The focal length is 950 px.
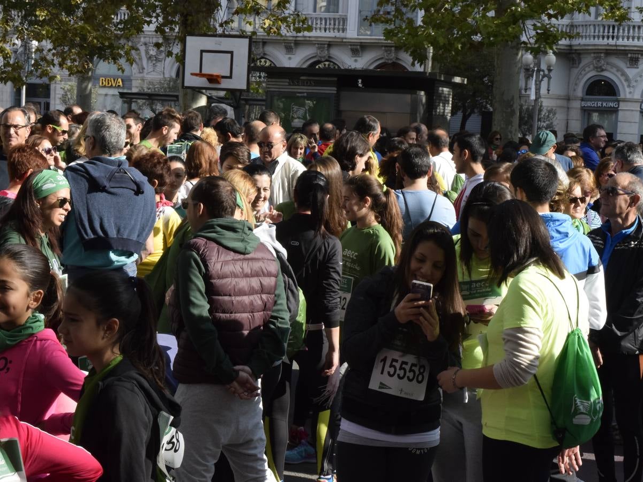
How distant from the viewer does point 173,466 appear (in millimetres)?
3285

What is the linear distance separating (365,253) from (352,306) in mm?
1655

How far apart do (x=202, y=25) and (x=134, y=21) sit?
2.87 metres

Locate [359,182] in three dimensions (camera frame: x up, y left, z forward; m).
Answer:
(0.35, -0.23, 5.74)

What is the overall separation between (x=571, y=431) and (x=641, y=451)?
2.20 m

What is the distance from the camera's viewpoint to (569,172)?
6733 millimetres

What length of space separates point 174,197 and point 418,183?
1.80 m

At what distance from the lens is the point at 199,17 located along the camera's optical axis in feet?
65.2

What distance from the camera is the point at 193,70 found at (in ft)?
58.2

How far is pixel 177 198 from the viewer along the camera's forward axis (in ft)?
23.1

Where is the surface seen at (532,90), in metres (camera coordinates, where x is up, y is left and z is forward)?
(6.72, -9.41, 42.59)

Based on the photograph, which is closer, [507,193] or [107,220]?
[507,193]

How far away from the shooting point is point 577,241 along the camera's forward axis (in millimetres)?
4762

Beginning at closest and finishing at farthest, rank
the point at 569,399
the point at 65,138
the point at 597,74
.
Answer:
the point at 569,399 < the point at 65,138 < the point at 597,74

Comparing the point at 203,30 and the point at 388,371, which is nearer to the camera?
the point at 388,371

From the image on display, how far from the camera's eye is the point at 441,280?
13.1 feet

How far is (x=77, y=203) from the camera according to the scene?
17.8ft

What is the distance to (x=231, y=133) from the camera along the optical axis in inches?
402

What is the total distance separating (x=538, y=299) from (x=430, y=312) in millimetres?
416

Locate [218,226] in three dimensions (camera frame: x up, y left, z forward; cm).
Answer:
(7, 46, 425)

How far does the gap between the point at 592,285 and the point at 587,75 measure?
40518mm

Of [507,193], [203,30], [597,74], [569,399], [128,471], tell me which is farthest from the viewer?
[597,74]

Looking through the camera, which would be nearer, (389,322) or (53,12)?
(389,322)
